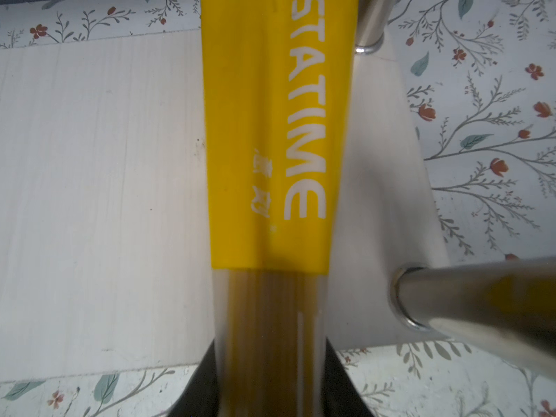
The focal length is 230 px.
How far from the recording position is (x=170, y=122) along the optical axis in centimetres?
14.6

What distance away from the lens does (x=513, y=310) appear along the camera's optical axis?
65mm

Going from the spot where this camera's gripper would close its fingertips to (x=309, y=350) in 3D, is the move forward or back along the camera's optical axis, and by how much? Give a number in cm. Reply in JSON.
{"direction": "back", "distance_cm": 2.6}

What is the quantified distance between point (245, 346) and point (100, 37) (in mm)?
325

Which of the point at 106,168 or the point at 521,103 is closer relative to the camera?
the point at 106,168

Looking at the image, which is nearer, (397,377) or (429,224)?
(429,224)

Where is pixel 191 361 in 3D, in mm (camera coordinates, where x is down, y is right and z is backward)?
(72, -43, -117)

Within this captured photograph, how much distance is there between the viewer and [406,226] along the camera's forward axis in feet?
0.430

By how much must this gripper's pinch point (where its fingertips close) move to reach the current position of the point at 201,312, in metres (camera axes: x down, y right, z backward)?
(0.002, -0.037, -0.026)

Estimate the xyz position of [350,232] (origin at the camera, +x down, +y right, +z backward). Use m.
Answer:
(0.013, 0.040, -0.130)

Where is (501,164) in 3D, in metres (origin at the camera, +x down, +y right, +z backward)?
(-0.036, 0.196, -0.209)

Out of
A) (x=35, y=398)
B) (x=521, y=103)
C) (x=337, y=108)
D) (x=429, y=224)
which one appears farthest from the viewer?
(x=521, y=103)

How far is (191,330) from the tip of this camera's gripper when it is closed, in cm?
4.9

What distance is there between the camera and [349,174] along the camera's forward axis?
5.42 inches

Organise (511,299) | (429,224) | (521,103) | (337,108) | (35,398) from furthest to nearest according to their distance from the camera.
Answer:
(521,103)
(35,398)
(429,224)
(337,108)
(511,299)

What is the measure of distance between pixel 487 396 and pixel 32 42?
0.509 meters

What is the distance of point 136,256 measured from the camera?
0.420 ft

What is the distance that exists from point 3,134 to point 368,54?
0.244m

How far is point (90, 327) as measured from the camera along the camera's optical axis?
0.395 ft

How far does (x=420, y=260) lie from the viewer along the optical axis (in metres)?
0.127

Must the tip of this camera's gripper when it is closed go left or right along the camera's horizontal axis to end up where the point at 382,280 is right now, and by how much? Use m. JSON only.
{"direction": "right", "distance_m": 0.058}

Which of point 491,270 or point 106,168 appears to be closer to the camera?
point 491,270

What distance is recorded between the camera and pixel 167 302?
0.123 metres

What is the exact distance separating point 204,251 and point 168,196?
0.123 feet

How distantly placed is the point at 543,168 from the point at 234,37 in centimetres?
27.4

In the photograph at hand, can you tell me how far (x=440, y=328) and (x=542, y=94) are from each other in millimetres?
266

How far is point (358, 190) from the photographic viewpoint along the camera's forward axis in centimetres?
13.5
